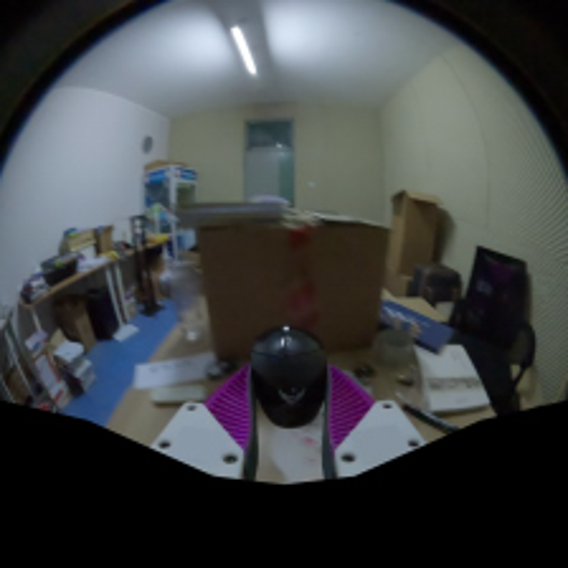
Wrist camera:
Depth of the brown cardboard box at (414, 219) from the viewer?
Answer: ~175.7 cm
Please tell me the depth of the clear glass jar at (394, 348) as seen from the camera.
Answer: ~45.8 cm
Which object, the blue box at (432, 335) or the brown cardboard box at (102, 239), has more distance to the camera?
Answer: The brown cardboard box
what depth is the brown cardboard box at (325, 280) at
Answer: ~46.5 cm
